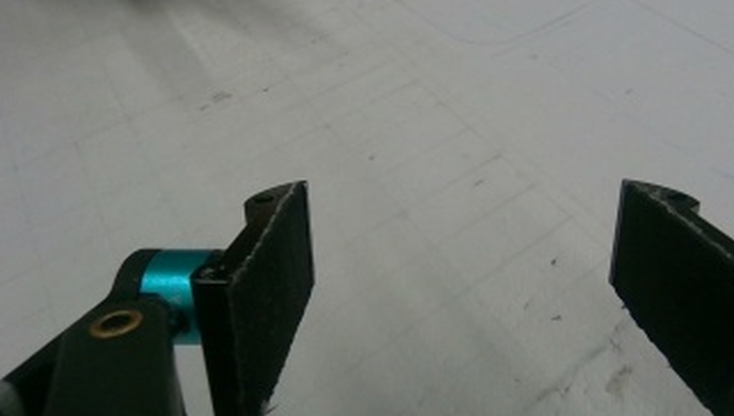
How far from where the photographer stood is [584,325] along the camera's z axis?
151 mm

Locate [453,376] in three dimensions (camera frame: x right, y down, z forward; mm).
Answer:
(26, 50, 148)

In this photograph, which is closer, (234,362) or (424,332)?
(234,362)

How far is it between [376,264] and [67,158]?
0.478 ft

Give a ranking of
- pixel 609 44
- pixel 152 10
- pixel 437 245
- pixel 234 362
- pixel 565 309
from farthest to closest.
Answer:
1. pixel 152 10
2. pixel 609 44
3. pixel 437 245
4. pixel 565 309
5. pixel 234 362

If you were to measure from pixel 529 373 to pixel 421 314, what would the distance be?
37 millimetres

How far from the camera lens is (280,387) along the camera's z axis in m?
0.15

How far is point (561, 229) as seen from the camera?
173 millimetres

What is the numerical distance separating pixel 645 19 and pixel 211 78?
22.2cm

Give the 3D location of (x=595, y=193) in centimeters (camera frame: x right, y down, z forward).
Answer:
(8.6, -0.6, 18.1)

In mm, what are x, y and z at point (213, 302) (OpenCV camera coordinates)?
(-21, 13, 70)

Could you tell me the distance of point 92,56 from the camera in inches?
10.59

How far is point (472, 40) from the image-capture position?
0.24 meters

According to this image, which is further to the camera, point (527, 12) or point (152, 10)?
point (152, 10)

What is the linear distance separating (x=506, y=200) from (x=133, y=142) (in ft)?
0.53

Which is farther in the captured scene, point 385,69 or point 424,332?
point 385,69

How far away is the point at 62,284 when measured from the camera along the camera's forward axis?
0.604ft

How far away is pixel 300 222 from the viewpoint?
0.10 meters

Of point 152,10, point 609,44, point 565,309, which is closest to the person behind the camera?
point 565,309

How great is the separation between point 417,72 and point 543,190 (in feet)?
0.29

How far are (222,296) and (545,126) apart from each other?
0.17 meters

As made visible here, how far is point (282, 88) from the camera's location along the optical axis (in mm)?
237

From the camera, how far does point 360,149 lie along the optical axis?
0.680 ft
